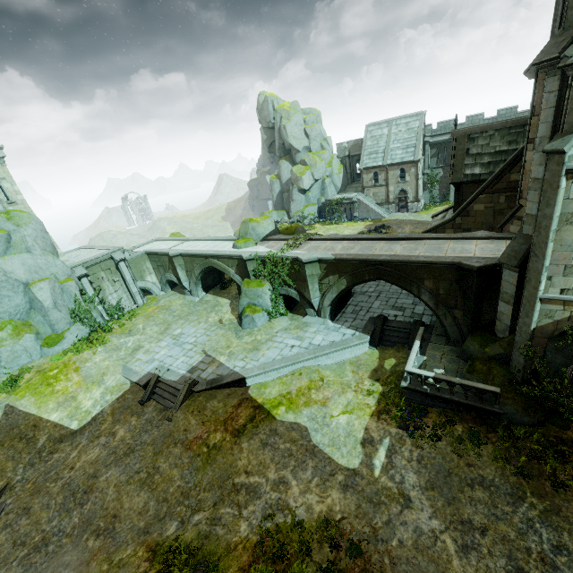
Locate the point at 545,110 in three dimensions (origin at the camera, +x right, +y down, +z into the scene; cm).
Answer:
(912, -619, 1008)

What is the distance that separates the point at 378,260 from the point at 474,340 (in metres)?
6.15

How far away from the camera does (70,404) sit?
58.6ft

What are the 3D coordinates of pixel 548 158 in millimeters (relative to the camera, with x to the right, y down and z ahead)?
(8234, -4011, 9008)

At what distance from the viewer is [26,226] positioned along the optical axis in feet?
69.9

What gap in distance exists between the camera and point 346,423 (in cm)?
1422

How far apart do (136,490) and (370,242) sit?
18.7 metres

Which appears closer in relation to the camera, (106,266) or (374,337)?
(374,337)

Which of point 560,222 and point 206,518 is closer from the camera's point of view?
point 560,222

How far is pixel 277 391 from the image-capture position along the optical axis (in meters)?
16.6

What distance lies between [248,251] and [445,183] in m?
37.5

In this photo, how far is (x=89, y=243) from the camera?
77750mm

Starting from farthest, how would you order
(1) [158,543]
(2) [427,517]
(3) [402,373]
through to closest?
(3) [402,373] → (1) [158,543] → (2) [427,517]

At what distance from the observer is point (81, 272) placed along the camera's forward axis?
2438cm

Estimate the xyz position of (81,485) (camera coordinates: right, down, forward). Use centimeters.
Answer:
(-988, 958, 1377)

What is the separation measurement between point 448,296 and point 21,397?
85.8 feet

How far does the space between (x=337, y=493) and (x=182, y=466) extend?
24.5 feet

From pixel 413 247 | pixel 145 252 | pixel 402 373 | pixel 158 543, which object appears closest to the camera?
pixel 158 543

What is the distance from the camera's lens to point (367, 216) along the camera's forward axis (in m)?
45.8

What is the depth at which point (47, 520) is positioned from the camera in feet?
42.2

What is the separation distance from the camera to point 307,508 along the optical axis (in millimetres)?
11266

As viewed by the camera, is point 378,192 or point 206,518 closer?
point 206,518

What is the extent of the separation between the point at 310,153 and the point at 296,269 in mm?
36097
